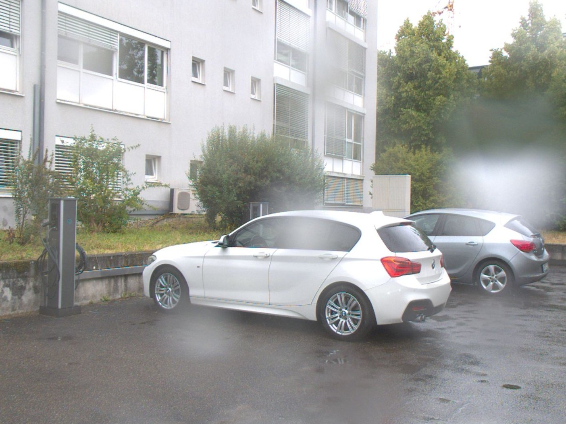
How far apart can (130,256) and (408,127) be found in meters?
31.6

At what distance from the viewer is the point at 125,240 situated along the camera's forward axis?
12.3m

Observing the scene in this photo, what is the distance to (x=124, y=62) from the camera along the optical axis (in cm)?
2096

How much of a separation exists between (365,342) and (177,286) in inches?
112

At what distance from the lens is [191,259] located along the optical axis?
28.5 feet

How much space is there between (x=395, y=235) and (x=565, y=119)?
21640mm

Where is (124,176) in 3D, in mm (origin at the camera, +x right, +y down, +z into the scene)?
(-3521, -761, 14501)

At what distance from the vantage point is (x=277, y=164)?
51.4ft

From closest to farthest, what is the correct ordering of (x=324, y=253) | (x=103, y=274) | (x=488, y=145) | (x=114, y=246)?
(x=324, y=253)
(x=103, y=274)
(x=114, y=246)
(x=488, y=145)

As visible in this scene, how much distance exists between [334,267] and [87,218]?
8403mm

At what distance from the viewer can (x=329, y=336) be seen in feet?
25.1

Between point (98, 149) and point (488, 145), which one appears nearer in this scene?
point (98, 149)

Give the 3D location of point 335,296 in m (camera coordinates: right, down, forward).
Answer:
(0.60, 0.94, 7.53)

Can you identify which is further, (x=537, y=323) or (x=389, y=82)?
(x=389, y=82)

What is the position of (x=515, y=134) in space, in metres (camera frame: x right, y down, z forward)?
(9.18, -2.90, 25.52)

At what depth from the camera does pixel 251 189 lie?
15.6m

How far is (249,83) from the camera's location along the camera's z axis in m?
23.0

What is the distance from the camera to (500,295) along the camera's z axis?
11.6 meters

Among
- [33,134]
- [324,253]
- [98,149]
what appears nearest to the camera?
[324,253]

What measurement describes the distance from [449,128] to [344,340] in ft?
118

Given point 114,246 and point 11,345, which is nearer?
point 11,345

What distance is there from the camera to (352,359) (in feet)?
24.1

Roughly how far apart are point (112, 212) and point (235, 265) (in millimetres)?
7014
